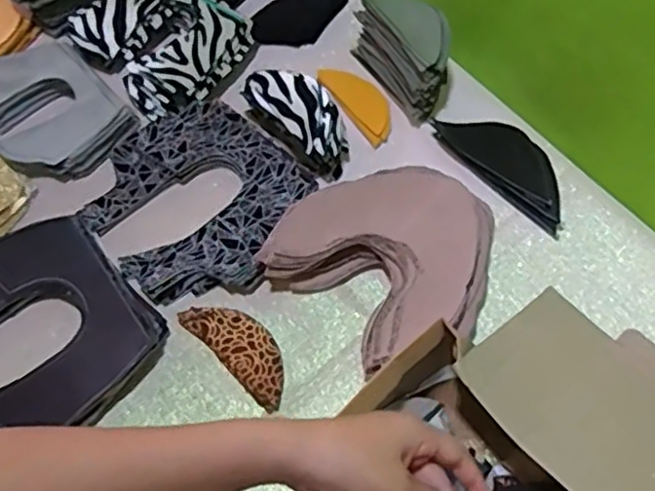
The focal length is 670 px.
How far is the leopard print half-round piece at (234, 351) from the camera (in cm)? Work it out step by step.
Edge pixels: (182, 311), (278, 409)
True size ≈ 12.1 cm
Size in pixels = √((278 − 182)² + (409 − 311)²) = 137 px
Depth = focal length × true size / size in pixels = 670 × 12.1 / 137 = 59.2 cm
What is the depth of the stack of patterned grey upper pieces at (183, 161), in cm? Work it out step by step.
Edge pixels: (254, 125), (128, 280)
True size ≈ 19.1 cm
Size in pixels = √((254 − 128)² + (280 − 125)²) = 200 px
Depth = focal length × true size / size in pixels = 670 × 19.1 / 200 = 64.0 cm
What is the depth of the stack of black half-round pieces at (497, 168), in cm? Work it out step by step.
Edge pixels: (431, 120), (558, 229)
True size ≈ 17.2 cm
Size in pixels = √((558 − 431)² + (229 − 120)²) = 167 px
Depth = focal length × true size / size in pixels = 670 × 17.2 / 167 = 69.0 cm
